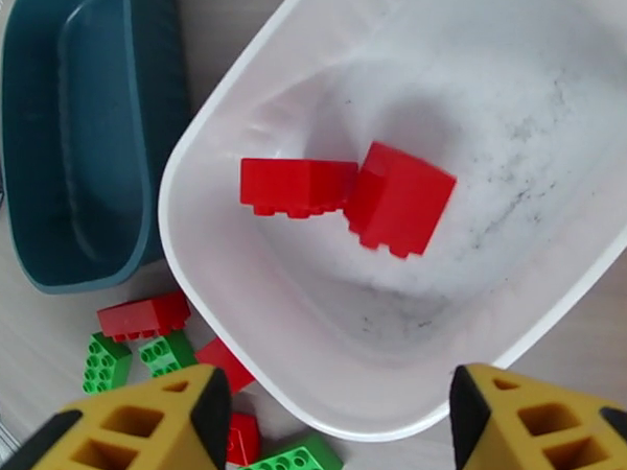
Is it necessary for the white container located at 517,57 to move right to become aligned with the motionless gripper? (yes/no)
No.
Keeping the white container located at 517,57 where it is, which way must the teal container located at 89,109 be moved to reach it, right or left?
Right.
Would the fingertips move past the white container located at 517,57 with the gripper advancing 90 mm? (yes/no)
No.
